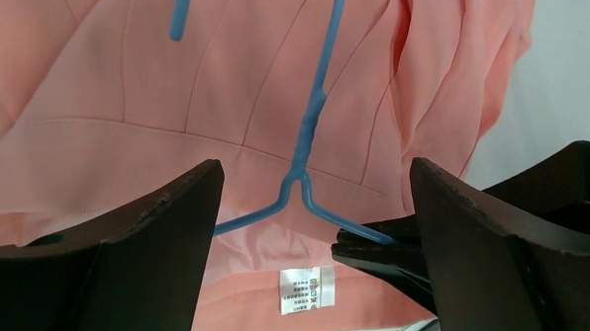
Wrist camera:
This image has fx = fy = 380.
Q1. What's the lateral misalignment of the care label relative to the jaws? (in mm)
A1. 4 millimetres left

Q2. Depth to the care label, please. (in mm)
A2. approx. 251 millimetres

